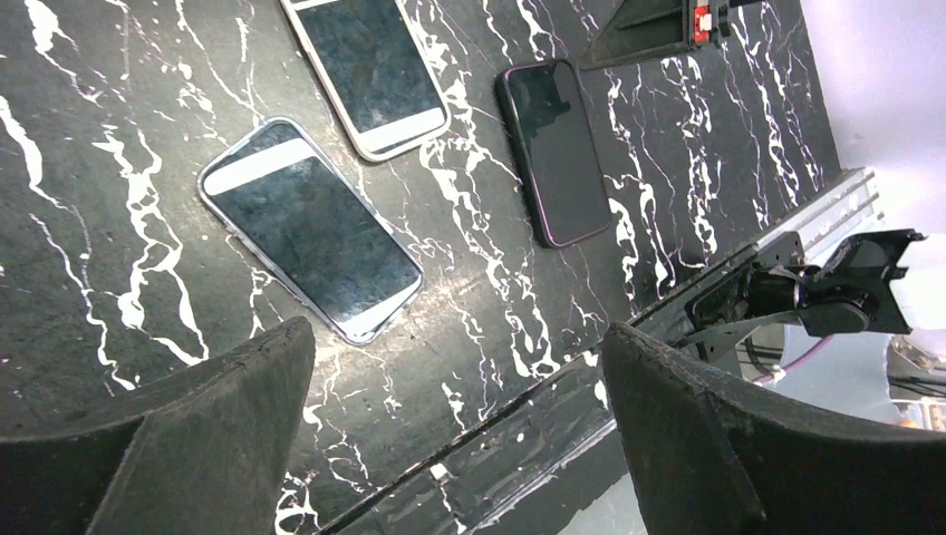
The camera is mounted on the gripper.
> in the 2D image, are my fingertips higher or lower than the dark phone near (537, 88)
The fingertips are lower in the 2D image.
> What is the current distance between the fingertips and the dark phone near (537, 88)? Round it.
The dark phone near (537, 88) is 12 inches away.
